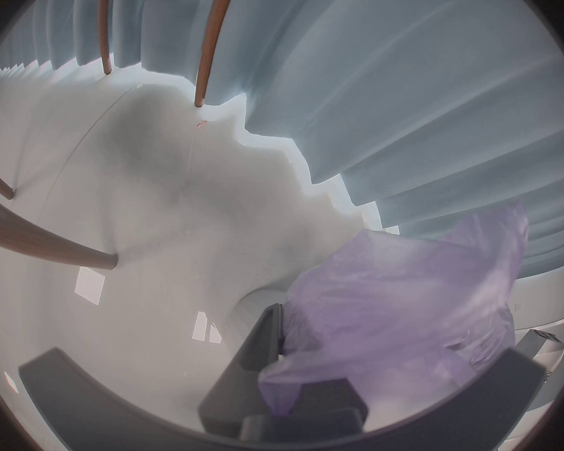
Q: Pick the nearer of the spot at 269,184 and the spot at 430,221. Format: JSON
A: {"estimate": "spot at 269,184"}
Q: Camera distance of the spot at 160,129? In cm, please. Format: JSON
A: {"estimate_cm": 29.0}
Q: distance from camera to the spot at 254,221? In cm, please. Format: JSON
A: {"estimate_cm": 37.2}
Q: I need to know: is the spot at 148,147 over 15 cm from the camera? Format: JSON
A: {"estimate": true}
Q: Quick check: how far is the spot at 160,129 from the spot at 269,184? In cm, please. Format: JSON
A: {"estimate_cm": 30.3}
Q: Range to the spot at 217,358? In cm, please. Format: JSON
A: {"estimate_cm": 26.8}
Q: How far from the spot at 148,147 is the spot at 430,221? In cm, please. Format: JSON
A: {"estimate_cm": 97.3}
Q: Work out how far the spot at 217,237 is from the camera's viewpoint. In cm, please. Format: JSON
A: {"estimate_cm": 32.3}
